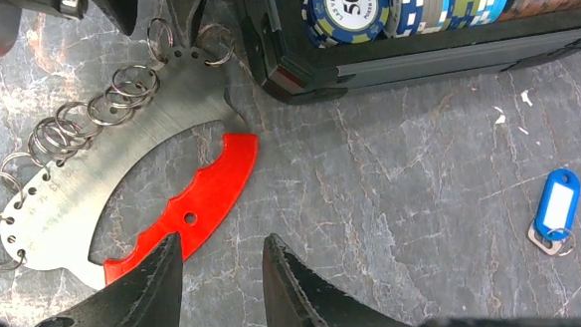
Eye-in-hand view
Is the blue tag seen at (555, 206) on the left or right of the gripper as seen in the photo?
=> Right
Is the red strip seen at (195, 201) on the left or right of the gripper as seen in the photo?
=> Left
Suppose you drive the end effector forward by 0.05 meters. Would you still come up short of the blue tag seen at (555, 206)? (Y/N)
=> Y
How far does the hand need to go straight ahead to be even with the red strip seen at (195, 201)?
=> 6.4 centimeters
